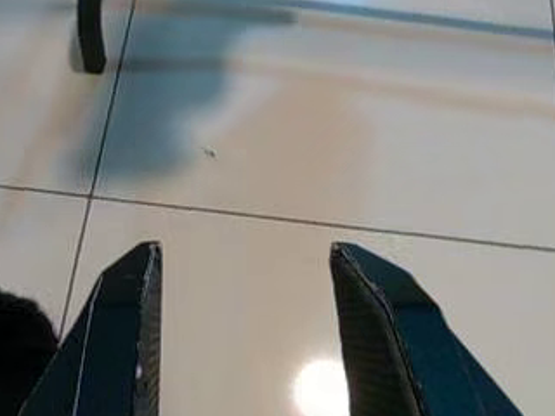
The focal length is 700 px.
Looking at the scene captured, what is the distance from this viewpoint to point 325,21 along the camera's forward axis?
970 mm

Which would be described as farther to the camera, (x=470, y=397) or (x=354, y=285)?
(x=354, y=285)

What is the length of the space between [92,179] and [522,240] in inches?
20.70

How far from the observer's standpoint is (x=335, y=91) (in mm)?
930

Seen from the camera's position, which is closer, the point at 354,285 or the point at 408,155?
the point at 354,285

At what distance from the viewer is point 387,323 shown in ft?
0.293

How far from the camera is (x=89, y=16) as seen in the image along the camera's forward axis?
833 mm

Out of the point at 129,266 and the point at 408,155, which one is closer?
the point at 129,266

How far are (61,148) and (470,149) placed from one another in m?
0.519

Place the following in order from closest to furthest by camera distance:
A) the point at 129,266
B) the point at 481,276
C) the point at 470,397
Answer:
the point at 470,397 < the point at 129,266 < the point at 481,276

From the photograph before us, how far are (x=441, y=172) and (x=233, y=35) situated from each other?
329mm

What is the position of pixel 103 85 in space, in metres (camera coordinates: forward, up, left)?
(0.906, 0.163, 0.233)

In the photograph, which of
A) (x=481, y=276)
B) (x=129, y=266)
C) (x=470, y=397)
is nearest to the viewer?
(x=470, y=397)

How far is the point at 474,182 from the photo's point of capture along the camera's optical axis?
2.952 feet

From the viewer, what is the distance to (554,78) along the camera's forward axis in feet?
3.162

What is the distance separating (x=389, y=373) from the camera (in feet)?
0.284

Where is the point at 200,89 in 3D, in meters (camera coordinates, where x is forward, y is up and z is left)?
(0.916, 0.157, 0.104)

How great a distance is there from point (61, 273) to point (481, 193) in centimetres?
51.9

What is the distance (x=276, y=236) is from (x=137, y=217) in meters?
0.170

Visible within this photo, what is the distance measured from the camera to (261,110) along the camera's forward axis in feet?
2.992

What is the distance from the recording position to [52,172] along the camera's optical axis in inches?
33.63

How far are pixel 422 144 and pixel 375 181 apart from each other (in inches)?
3.17

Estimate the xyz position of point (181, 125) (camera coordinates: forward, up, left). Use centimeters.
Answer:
(89.4, 10.6, 12.6)
